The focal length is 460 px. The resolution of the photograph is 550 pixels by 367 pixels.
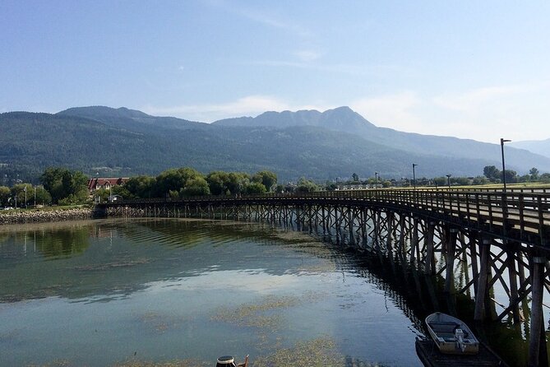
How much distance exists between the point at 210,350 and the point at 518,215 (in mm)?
13494

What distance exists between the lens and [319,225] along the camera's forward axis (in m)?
75.3

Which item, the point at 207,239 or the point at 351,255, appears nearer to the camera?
the point at 351,255

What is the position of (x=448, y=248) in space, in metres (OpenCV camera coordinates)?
(9.28, 3.45, 24.39)

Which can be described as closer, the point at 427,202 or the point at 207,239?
the point at 427,202

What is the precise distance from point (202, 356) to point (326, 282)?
1365 centimetres

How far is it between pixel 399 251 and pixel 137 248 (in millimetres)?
28725

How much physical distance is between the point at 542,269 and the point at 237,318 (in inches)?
570

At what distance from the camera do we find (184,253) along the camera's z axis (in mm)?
46719

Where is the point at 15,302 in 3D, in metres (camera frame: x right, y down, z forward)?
(-16.75, 7.66, 29.39)

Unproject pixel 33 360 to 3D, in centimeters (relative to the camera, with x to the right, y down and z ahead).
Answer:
(-1033, 757, 1948)

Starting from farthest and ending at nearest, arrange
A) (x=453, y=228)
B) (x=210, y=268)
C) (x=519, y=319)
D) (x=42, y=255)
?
(x=42, y=255), (x=210, y=268), (x=453, y=228), (x=519, y=319)

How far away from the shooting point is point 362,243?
1881 inches

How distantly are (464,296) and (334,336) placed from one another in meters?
9.25

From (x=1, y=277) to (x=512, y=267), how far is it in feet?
125

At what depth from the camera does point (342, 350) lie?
18.8 metres

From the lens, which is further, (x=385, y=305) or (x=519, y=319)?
(x=385, y=305)

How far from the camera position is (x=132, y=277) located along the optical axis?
117 ft

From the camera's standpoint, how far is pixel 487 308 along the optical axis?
2059 centimetres

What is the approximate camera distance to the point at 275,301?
26.7 m

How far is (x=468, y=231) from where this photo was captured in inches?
904

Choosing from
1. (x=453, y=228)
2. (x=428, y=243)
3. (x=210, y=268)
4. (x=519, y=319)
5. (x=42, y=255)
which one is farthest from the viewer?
(x=42, y=255)

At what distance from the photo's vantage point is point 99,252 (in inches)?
1992
